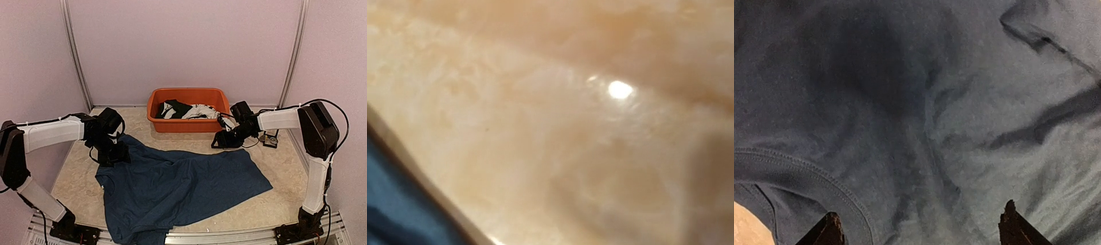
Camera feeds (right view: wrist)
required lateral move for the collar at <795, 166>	Left.
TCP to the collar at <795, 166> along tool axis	4.3cm.
